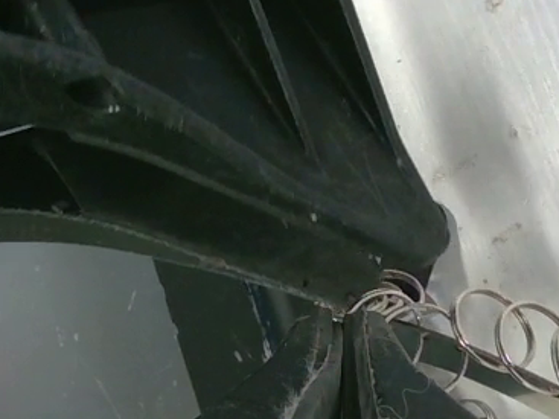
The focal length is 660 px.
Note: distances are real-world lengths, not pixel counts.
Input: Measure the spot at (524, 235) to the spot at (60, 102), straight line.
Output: approximately 7.2 inches
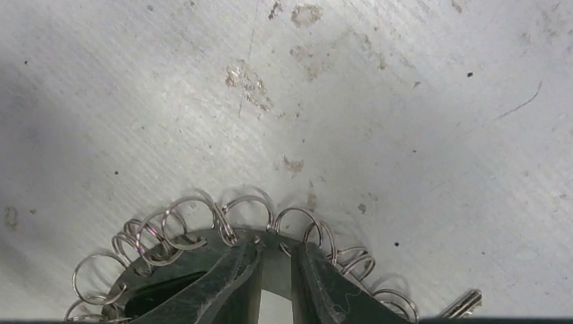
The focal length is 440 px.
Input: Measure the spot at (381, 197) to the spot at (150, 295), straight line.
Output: approximately 4.3 inches
